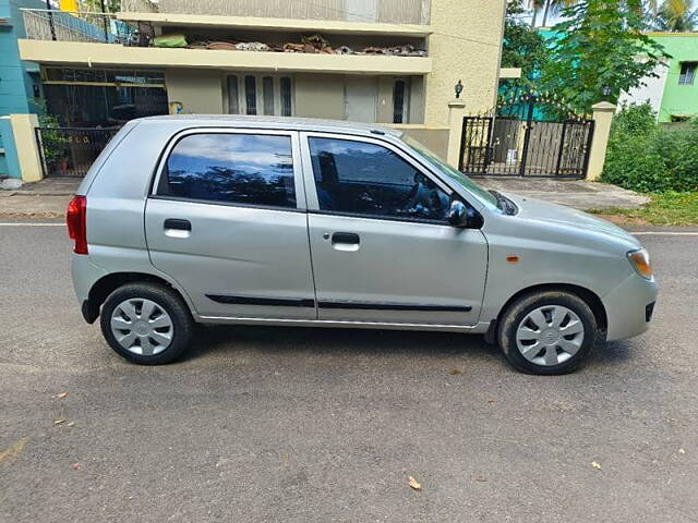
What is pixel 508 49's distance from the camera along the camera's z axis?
85.3 feet

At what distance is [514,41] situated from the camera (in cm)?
2591

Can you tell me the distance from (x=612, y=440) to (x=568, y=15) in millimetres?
15202

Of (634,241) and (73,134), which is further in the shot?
(73,134)

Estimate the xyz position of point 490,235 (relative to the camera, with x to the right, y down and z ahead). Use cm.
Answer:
(99, -18, 340)

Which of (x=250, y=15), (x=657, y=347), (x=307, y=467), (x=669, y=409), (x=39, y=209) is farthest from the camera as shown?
(x=250, y=15)

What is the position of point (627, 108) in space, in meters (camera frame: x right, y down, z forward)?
(13.13, -7.22, 22.81)

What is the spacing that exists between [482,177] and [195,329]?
10806 millimetres

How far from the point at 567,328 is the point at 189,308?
110 inches

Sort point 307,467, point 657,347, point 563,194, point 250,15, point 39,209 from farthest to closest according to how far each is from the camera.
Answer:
point 250,15, point 563,194, point 39,209, point 657,347, point 307,467

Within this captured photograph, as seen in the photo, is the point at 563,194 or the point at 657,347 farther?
the point at 563,194

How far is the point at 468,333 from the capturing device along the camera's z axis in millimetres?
4004

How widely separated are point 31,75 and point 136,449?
1593 centimetres

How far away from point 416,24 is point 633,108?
1143 centimetres

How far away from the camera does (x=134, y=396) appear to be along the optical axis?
130 inches

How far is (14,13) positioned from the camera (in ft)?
43.3

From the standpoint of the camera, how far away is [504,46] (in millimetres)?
25875

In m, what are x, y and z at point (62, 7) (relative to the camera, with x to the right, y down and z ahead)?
(-11.96, -10.64, 20.22)

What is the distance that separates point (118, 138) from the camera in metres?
3.61

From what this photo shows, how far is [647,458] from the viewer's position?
2.77m

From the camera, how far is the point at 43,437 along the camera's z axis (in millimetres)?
2887

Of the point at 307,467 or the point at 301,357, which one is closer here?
the point at 307,467

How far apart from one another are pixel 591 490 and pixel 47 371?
3708mm
